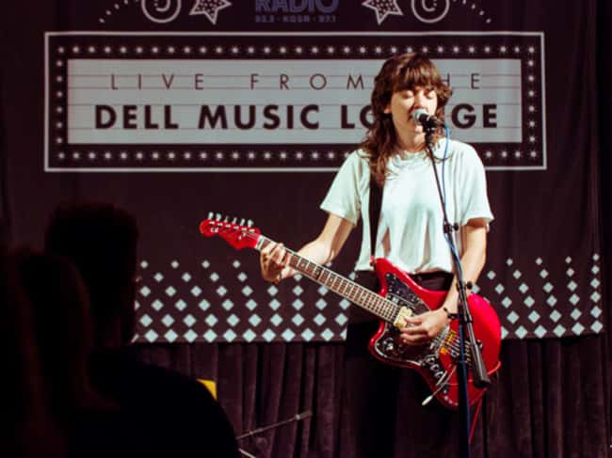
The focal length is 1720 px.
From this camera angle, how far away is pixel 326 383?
8.60m

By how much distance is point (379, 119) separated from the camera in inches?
261

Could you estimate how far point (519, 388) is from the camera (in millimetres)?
8663

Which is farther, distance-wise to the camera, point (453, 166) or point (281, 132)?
point (281, 132)

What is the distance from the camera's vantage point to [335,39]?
8717 millimetres

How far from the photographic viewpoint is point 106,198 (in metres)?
8.53

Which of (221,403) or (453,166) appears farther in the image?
(221,403)

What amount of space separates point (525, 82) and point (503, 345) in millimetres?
1344

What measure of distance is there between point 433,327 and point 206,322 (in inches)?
92.0

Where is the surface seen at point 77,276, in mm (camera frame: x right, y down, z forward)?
(-306, 63, 2298)

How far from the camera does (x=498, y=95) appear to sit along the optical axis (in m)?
8.65

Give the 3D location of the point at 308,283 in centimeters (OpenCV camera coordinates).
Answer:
(1, 27, 846)

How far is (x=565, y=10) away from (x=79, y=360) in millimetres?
6871

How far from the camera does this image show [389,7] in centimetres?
876

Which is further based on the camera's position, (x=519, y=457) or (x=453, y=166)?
(x=519, y=457)

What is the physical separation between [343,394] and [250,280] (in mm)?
725

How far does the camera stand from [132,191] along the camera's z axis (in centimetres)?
858

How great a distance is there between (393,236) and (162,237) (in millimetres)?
2357

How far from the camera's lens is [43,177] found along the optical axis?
853 cm

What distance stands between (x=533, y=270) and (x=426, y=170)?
86.0 inches

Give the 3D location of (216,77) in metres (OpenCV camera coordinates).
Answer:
(-0.45, -0.77, 8.68)
